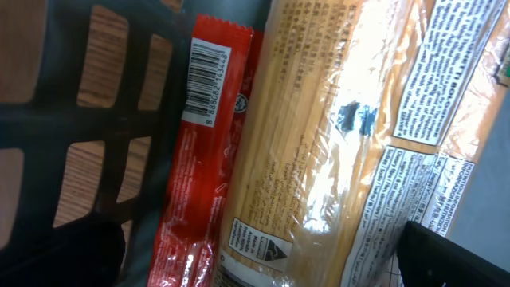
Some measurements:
Decreasing the gripper's distance from the red packet located at (x=199, y=159) requires a lateral move to the left.
Carrying the pasta bag located at (x=319, y=143) to the red packet located at (x=199, y=159) means a horizontal move to the left in the frame.
